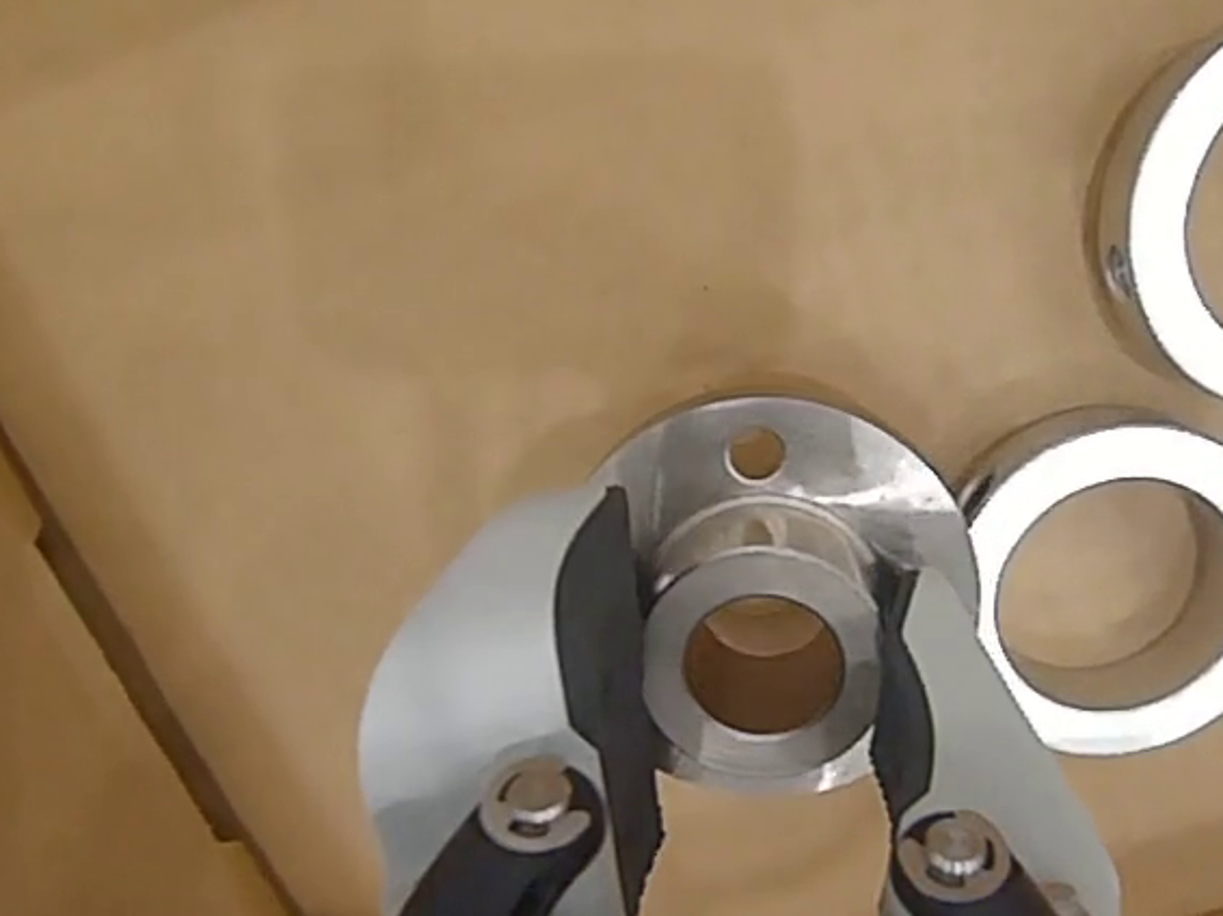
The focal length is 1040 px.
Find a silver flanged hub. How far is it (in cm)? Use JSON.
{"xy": [770, 510], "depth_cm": 13.4}
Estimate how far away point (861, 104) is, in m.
0.136
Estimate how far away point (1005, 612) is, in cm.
16.0
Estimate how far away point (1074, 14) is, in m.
0.131
